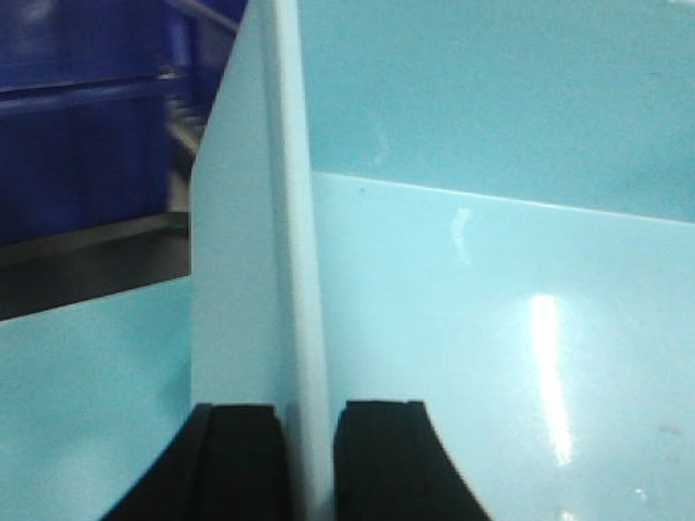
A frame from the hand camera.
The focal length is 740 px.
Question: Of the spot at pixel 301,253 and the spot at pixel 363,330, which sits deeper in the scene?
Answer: The spot at pixel 363,330.

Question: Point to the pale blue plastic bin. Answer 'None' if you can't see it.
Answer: 538,363

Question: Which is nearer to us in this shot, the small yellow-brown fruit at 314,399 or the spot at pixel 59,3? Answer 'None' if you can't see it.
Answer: None

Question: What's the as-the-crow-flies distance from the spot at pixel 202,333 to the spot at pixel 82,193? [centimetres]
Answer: 60.4 cm.

